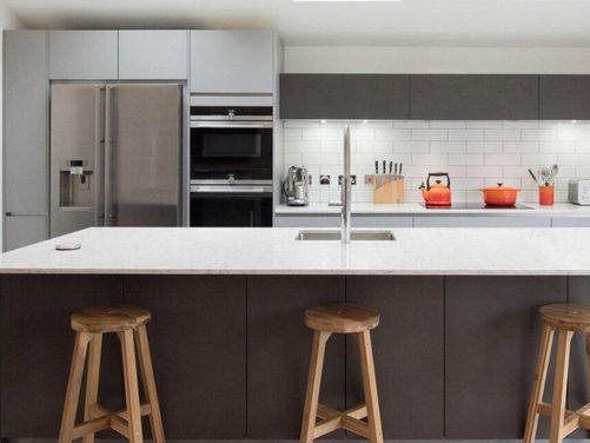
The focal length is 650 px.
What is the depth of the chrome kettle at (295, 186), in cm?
524.6
